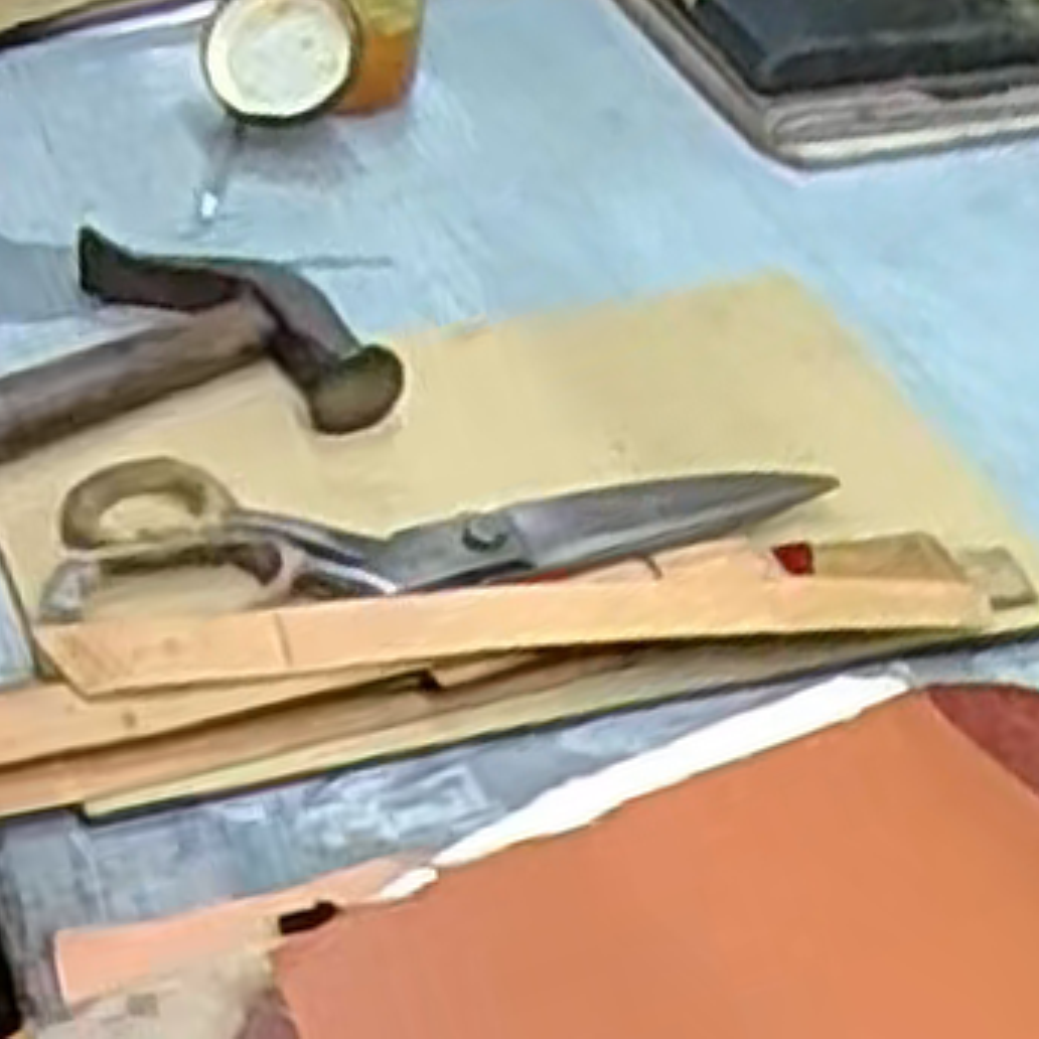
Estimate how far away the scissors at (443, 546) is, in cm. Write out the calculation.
Edges: (61, 546), (840, 485)
Real size across the line of sight ≈ 21.9 cm
Size in pixels = √((840 − 61)² + (546 − 485)²) = 781 px
Focal length ≈ 2120 px
Distance = focal length × real size / size in pixels = 2120 × 21.9 / 781 = 59.4 cm
